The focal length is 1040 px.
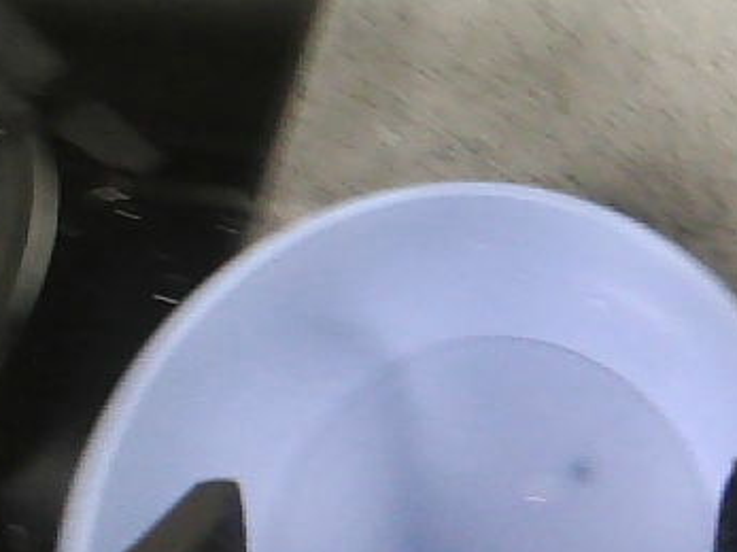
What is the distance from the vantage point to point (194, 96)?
1.134 feet

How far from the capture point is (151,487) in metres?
0.24

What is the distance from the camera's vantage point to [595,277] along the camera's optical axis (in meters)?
0.24

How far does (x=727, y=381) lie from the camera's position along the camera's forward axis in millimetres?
207

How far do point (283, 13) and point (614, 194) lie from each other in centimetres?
12.9

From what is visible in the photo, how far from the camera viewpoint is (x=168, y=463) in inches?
9.59

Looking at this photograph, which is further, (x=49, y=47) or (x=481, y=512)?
(x=49, y=47)

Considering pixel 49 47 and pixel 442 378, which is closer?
pixel 442 378

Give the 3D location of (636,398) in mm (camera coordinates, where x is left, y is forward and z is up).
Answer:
(-65, 247, -30)

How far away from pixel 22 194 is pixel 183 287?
61mm

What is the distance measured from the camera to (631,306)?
0.24m

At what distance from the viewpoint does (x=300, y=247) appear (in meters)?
0.25

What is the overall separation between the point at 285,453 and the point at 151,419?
0.130 ft

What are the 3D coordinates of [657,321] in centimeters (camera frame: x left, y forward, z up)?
(-6.5, 23.0, -1.0)

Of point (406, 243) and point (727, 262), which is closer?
point (406, 243)

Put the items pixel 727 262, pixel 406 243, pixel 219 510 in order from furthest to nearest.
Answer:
1. pixel 727 262
2. pixel 406 243
3. pixel 219 510

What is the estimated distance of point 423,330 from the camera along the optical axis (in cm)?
27.0

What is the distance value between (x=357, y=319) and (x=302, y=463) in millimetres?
39

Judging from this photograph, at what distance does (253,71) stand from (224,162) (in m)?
0.03

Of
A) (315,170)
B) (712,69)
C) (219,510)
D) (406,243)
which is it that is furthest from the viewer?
(315,170)

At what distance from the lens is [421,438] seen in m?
0.27

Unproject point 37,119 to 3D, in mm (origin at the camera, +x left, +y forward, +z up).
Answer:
(105, 347, 50)

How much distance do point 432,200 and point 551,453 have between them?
0.07m
